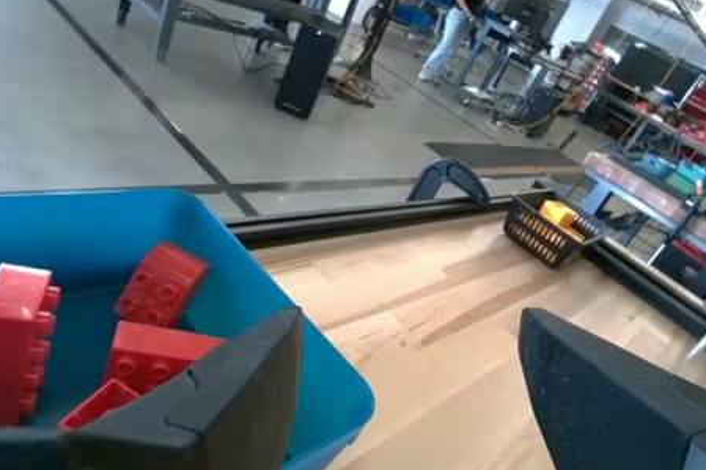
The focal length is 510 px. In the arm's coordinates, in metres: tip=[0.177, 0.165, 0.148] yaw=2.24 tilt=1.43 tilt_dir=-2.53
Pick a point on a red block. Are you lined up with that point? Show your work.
Red block: pixel (13, 316)
Where the gripper would land if lowered vertically: below the picture
Gap right in the picture ≈ -0.115 m
Gap up in the picture ≈ 0.061 m
Picture right, in the arm's axes = (cos(yaw), sin(yaw)) = (cos(2.24), sin(2.24)) = (-0.620, 0.784)
Picture up, in the arm's axes = (-sin(yaw), cos(yaw)) = (-0.784, -0.620)
Move = gap right · picture right + gap up · picture up = -0.115 · (-0.620, 0.784) + 0.061 · (-0.784, -0.620) = (0.023, -0.128) m
Target = tip + move = (0.177, 0.165) + (0.023, -0.128) = (0.200, 0.037) m
Length of the move = √(0.023² + (-0.128)²) = 0.130 m
Lined up (within 0.02 m)? 0.130 ≥ 0.02, so no
